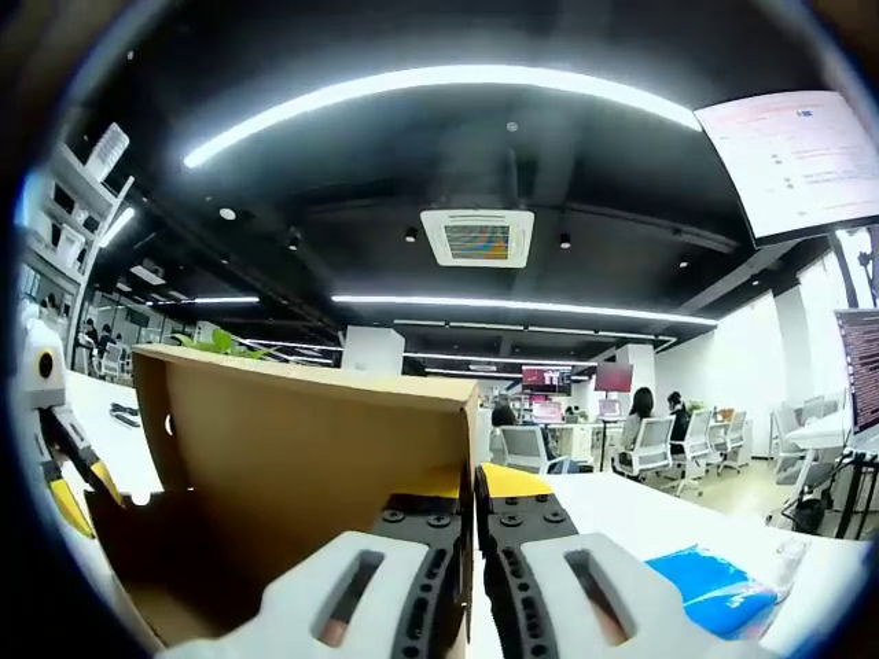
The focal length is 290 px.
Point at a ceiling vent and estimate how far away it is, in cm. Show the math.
Pixel: (469, 239)
Opposite edges: (427, 238), (530, 238)
Size in the image = 530 - 427 = 103 px
True size ~ 95.7 cm
Depth = focal length * true size / size in the image = 290 * 95.7 / 103 = 269.4 cm
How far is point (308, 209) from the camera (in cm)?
239.5
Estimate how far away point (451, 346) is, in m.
5.524
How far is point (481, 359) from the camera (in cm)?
544.4
